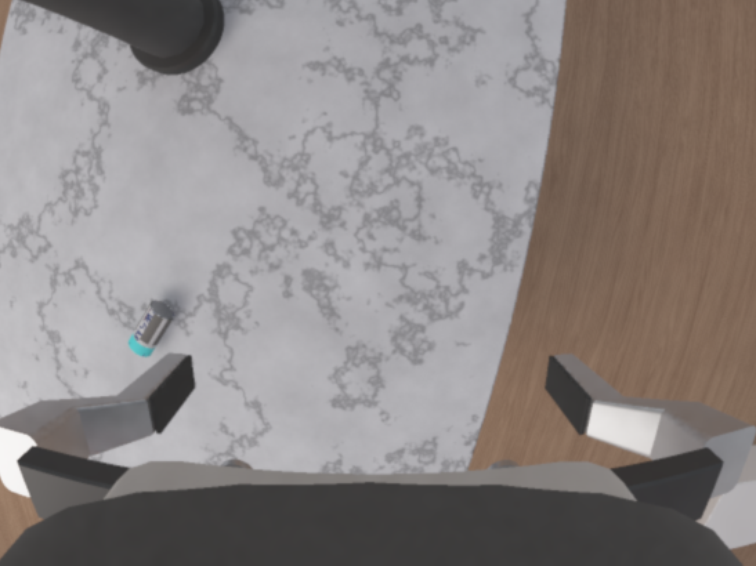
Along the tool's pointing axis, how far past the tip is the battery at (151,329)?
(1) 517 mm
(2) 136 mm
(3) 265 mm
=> 3
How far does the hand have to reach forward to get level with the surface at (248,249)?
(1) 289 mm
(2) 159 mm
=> 1
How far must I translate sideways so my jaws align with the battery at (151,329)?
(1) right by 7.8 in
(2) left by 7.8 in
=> 2
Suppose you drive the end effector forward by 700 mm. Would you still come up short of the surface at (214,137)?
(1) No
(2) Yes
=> 1
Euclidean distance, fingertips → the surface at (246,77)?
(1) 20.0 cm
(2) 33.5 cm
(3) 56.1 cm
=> 2
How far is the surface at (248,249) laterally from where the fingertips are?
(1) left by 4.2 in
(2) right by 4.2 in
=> 1
